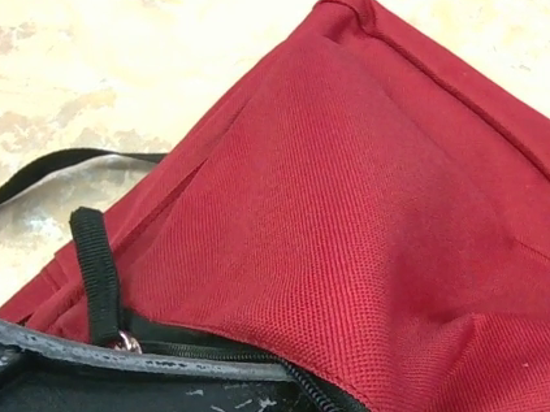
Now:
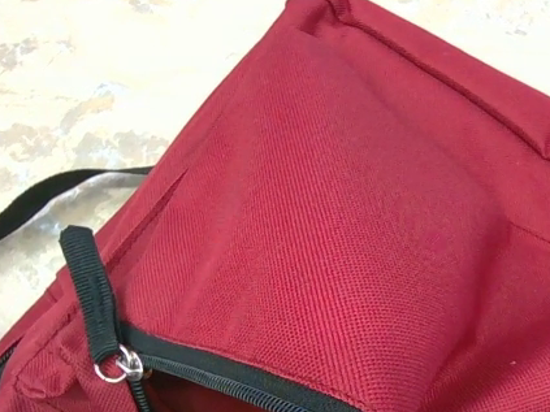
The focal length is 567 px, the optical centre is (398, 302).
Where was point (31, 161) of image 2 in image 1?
[24, 153]
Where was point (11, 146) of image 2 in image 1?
[2, 134]
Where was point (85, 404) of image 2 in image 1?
moved
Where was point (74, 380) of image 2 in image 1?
moved
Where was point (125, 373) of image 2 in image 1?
moved
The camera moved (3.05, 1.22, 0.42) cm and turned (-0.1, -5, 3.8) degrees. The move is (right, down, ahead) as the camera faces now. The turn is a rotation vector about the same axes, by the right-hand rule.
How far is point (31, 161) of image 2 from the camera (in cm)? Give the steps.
Match in image 1: (24, 153)
Lens distortion: too large to triangulate
Depth ≈ 35.9 cm
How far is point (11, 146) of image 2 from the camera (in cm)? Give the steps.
Match in image 1: (2, 134)
Lens distortion: too large to triangulate
Depth ≈ 36.1 cm
